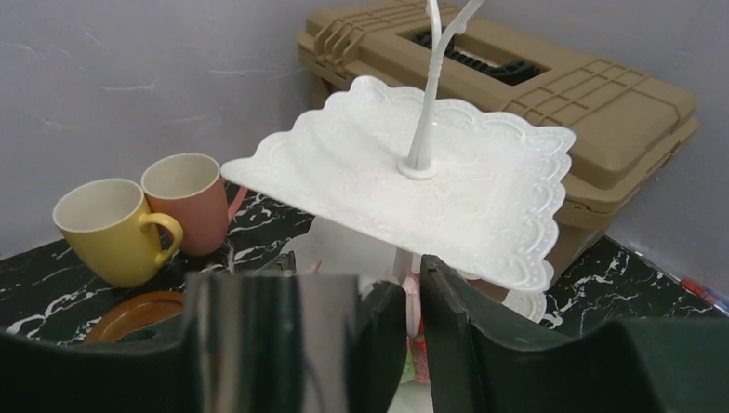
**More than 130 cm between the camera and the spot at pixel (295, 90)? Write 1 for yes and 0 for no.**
0

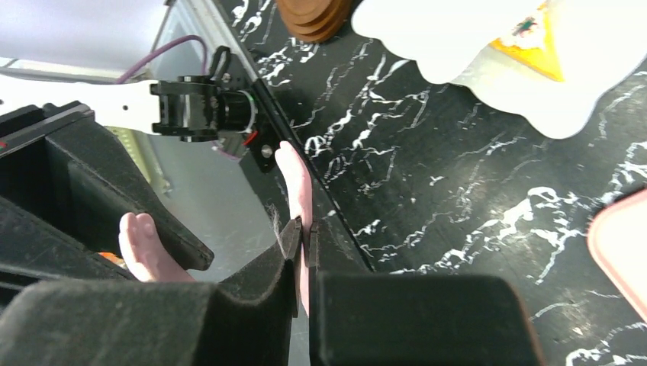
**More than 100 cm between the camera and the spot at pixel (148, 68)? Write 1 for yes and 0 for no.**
0

